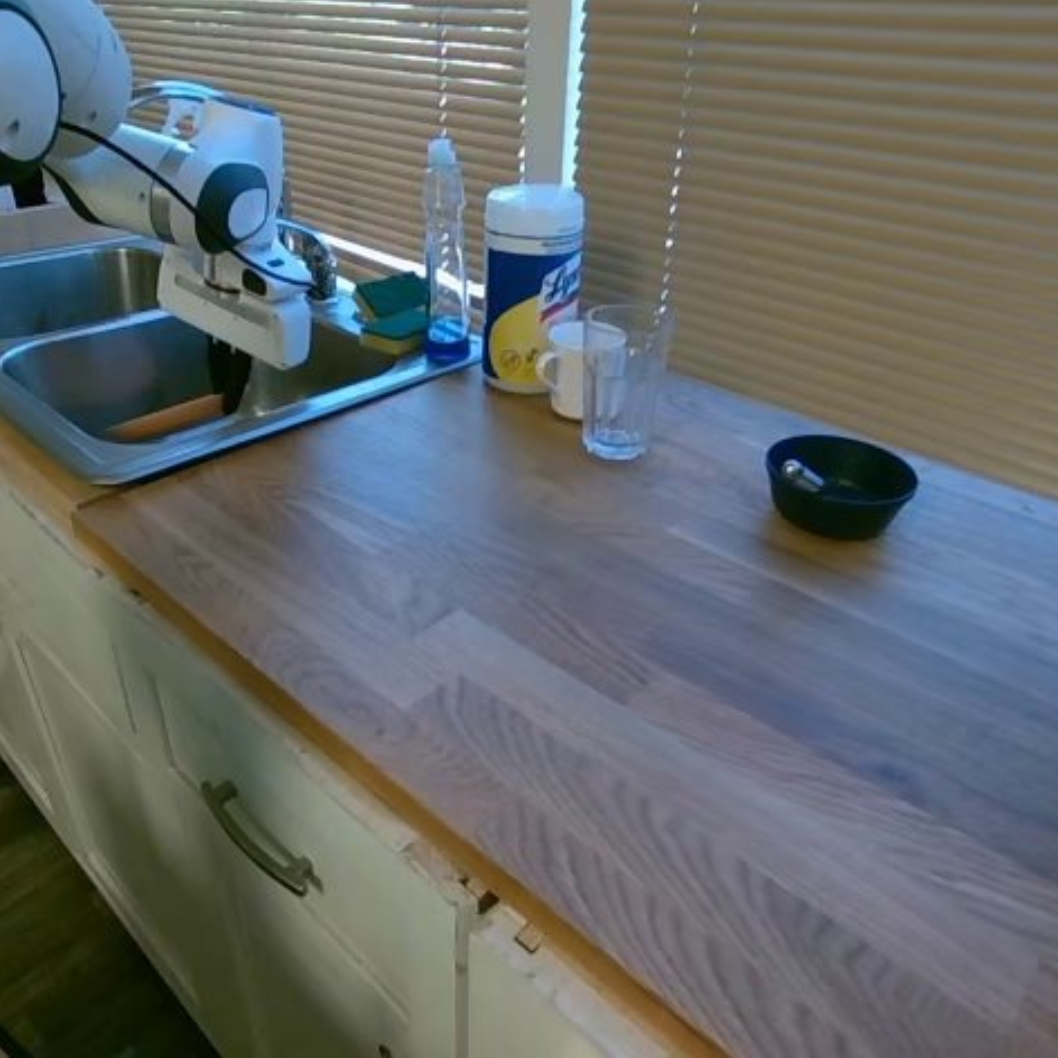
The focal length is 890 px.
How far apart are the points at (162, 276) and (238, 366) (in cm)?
13.1
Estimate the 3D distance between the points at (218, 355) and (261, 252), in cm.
14.8
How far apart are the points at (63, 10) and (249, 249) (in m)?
0.389
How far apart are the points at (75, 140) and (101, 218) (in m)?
0.241
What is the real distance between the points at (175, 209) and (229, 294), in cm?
15.7
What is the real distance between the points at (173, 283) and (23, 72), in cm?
59.1
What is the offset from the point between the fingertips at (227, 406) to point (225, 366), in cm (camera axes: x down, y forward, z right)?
-4.1, -4.2, 0.9
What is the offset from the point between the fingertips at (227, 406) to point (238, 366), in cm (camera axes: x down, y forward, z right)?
-4.0, -5.0, 2.6
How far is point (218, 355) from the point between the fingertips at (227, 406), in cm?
6.9
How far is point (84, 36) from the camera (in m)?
0.543
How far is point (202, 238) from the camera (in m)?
0.808
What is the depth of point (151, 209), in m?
0.800
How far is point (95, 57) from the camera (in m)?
0.558
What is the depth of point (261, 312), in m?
0.943
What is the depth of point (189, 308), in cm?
99.9
